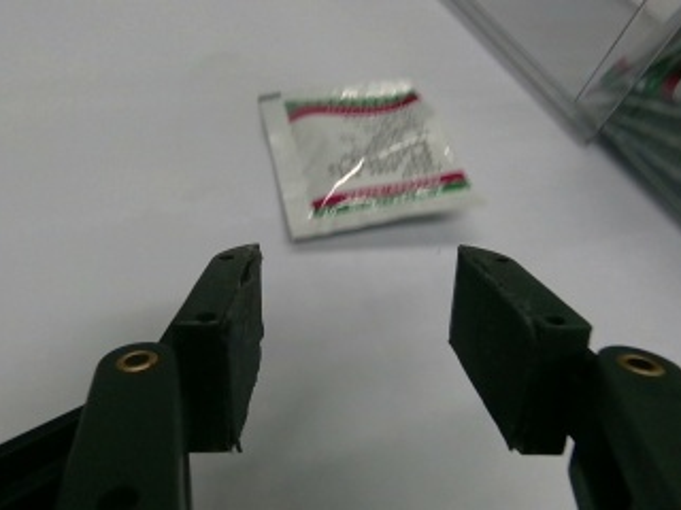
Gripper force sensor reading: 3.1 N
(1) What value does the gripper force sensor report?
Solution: 3.1 N
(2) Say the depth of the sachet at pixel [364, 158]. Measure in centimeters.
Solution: 18.6 centimetres
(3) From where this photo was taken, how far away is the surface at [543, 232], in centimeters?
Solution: 18.7 centimetres
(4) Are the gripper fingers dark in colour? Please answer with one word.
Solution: Yes
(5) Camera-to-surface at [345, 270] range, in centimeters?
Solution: 15.7 centimetres
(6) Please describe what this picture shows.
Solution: Two dark gripper fingers are open above a white surface, with a small white packet bearing red and green bands lying ahead of them and part of a transparent container visible in the upper right corner.
